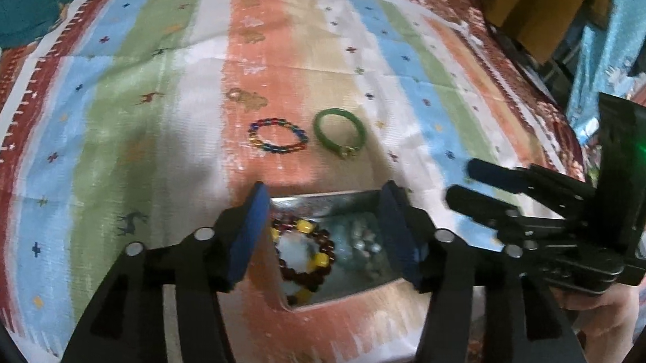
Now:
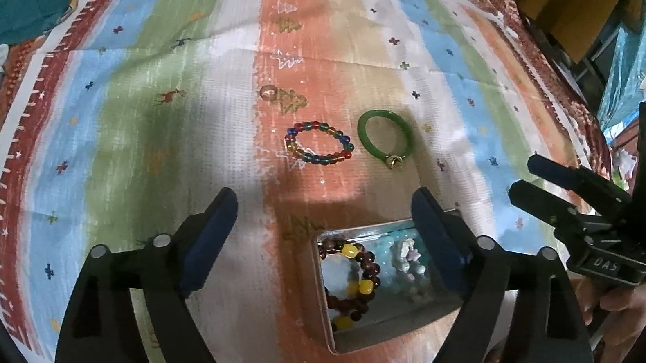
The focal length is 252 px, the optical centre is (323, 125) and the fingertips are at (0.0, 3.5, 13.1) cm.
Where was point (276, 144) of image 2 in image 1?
[240, 136]
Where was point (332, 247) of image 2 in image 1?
[287, 222]
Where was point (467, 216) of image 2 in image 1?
[421, 202]
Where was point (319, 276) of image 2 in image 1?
[276, 249]
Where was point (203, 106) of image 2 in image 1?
[178, 105]
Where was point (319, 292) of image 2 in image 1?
[276, 264]
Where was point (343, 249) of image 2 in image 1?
[298, 225]
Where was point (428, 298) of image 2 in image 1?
[386, 276]
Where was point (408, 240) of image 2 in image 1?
[362, 221]
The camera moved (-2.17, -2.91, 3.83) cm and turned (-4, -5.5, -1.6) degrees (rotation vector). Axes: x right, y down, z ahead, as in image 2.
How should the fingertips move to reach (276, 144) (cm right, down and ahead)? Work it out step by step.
Match in image 1: (240, 136)
Lens distortion: small
Without the rotation = (240, 136) rotated by (4, 5.5, 1.6) degrees = (266, 116)
Disparity in y = 116 − 144 = -28 px
Pixels from centre = 116 − 125 = -9 px
Depth = (focal length × move down − pixels from centre × move ahead) ÷ disparity = (252 × (-2.91) − (-9) × 3.83) ÷ (-28) = (-733.32 − (-34.47)) ÷ (-28) = -698.85 ÷ (-28) = 25.0 cm
Right of the camera = (x − centre x) × depth ÷ focal length = (276 − 323) × 25.0 ÷ 252 = -4.7 cm
Down from the camera = (y − centre y) × depth ÷ focal length = (144 − 125) × 25.0 ÷ 252 = 1.9 cm
From the fingertips = (right, down, depth) − fingertips = (-4.7, 1.9, 25.0) − (0.0, 3.5, 13.1) = (-4.7, -1.6, 11.9) cm
Between the fingers? no
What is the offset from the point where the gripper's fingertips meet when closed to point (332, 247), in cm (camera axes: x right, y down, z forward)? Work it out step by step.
Match in image 1: (287, 222)
Lens distortion: too large to triangulate
Depth by eye ≈ 20.5 cm
Right of the camera ≈ 0.7 cm
Down from the camera ≈ 10.8 cm
From the fingertips = (right, down, depth) − fingertips = (0.7, 10.8, 20.5) − (0.0, 3.5, 13.1) = (0.7, 7.3, 7.4) cm
Between the fingers? no
